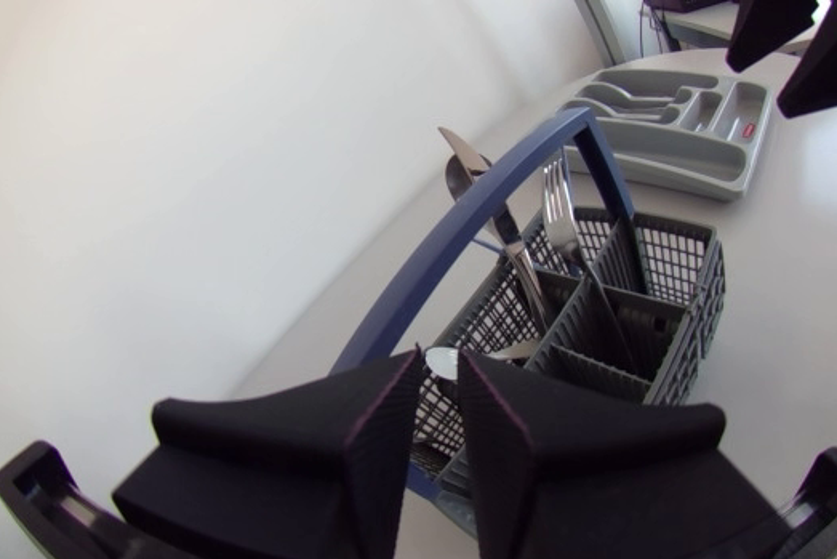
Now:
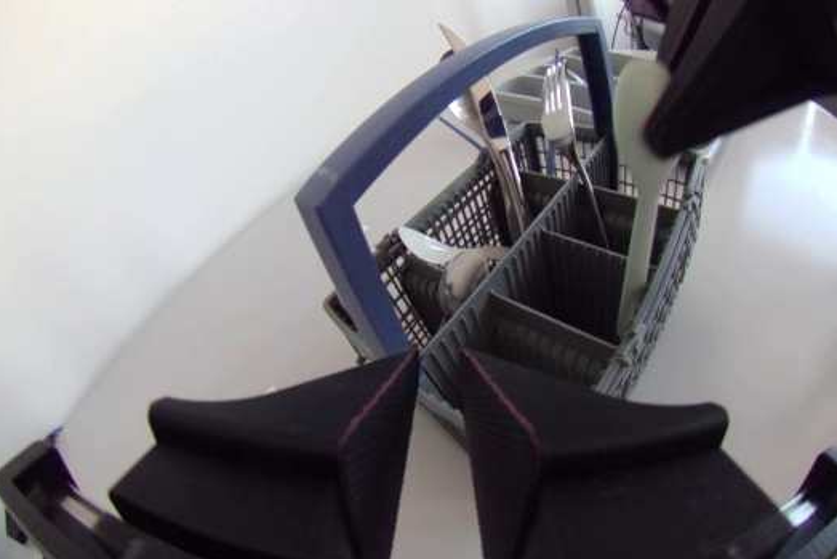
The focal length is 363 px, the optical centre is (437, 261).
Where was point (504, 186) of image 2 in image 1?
[525, 284]
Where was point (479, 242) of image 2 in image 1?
[506, 342]
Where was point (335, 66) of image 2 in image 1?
[369, 136]
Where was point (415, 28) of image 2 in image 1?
[440, 79]
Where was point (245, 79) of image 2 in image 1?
[284, 166]
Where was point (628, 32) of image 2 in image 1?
[653, 27]
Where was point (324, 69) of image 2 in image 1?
[359, 141]
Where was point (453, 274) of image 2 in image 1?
hidden
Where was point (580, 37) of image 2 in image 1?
[575, 136]
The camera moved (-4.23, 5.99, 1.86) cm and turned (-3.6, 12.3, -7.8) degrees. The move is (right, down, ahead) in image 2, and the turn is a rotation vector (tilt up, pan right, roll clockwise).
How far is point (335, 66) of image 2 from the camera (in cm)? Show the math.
Match in image 1: (369, 136)
Lens distortion: too large to triangulate
Depth by eye ≈ 61.6 cm
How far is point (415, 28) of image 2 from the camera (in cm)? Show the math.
Match in image 1: (440, 79)
Lens distortion: too large to triangulate
Depth by eye ≈ 69.4 cm
